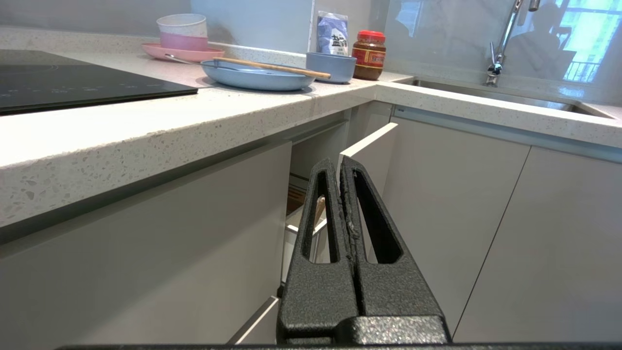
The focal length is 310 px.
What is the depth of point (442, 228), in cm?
82.4
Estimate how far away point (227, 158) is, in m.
0.415
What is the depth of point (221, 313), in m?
0.483
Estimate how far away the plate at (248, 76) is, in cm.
48.2
